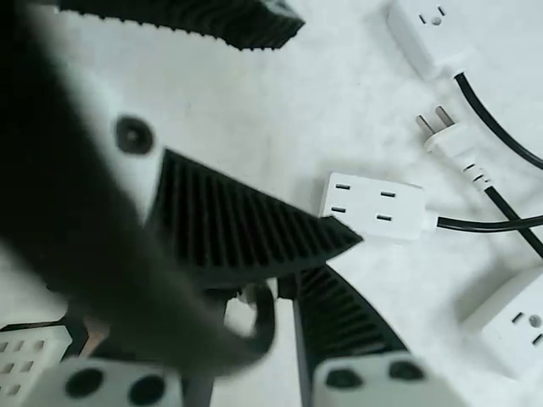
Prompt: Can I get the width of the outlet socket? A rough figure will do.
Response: Something like 28 millimeters.

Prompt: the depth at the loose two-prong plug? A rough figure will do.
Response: Maybe 205 millimeters.

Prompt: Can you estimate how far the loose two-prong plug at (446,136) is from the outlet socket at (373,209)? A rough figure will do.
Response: It comes to 62 millimeters.

